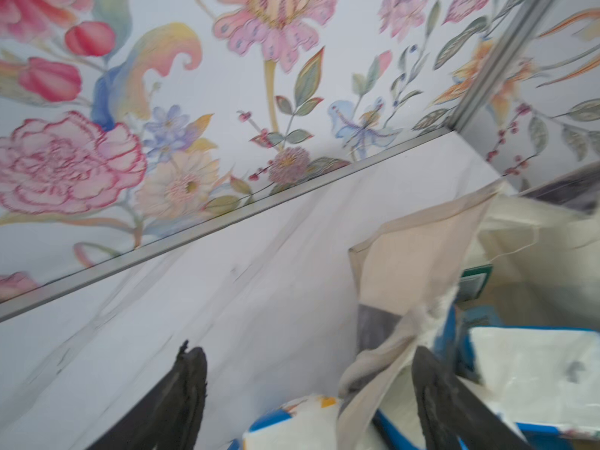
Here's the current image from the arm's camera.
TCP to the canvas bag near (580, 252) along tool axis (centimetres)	13.0
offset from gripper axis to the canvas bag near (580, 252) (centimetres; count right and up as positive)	(24.7, -4.1)
